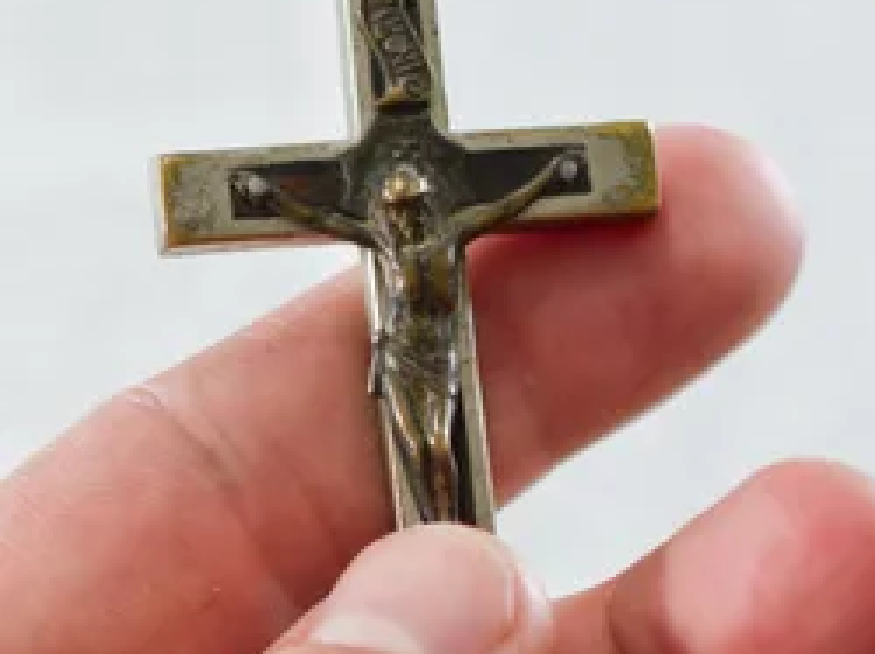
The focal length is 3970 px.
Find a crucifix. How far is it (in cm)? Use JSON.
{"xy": [404, 190], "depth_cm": 26.5}
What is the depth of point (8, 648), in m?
0.268
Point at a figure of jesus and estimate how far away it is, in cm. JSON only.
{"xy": [414, 306], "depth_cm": 26.3}
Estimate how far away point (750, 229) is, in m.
0.270
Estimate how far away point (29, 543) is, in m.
0.271
